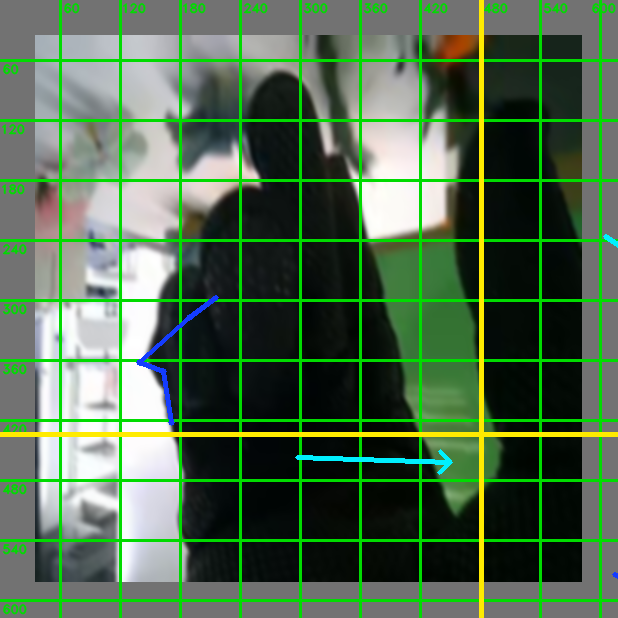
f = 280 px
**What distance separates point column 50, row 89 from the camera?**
13.3 cm

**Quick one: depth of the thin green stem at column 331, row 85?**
12.9 cm

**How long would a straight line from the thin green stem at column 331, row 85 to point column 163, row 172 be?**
13.2 cm

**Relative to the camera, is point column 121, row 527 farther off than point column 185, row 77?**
yes

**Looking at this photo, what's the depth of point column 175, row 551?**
276.2 cm

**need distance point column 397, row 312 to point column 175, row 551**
272.2 cm

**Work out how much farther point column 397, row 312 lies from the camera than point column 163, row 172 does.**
99.6 cm

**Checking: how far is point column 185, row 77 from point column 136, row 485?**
361.0 cm

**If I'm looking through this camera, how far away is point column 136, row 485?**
299.6 cm

